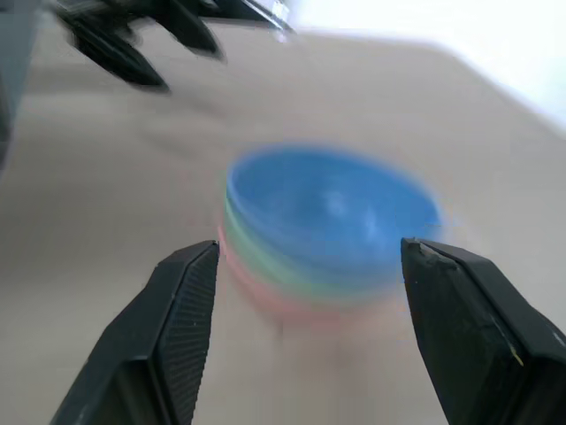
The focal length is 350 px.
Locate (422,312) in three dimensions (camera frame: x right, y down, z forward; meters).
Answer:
(0.035, 0.025, 0.085)

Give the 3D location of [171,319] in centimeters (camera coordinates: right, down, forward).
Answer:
(-2.0, 2.0, 6.3)

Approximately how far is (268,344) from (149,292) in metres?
0.177

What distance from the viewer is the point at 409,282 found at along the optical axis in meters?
0.095

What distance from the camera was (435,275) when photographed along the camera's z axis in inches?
3.07

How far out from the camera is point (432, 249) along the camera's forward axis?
0.087 m

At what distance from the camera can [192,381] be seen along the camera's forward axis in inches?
2.86

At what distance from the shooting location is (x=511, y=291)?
0.066 meters

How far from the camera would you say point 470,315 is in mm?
64

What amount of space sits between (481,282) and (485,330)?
11 mm

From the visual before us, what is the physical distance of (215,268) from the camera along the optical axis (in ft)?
0.325

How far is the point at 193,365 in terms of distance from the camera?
0.073 meters

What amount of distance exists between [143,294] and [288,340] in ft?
0.591

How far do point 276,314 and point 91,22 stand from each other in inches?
9.83

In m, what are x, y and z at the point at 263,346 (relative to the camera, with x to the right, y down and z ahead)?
(-0.009, 0.088, 0.229)

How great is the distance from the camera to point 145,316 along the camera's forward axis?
0.063m

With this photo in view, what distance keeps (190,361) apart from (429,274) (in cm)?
5.7

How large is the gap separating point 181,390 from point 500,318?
61 mm
